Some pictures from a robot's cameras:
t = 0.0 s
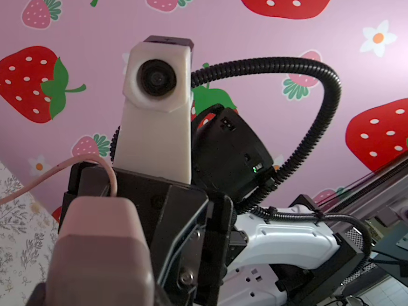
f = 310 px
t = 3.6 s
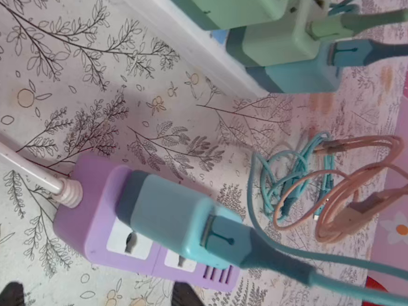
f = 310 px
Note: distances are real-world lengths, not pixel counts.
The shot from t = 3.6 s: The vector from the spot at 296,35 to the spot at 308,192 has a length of 289 mm.
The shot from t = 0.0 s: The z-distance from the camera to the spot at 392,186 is 774 mm.
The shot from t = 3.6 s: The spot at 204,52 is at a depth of 201 mm.
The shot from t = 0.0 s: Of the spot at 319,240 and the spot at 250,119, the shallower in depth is the spot at 319,240.
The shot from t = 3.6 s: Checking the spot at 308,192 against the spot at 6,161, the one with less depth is the spot at 6,161.
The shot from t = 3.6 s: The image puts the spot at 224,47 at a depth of 209 mm.
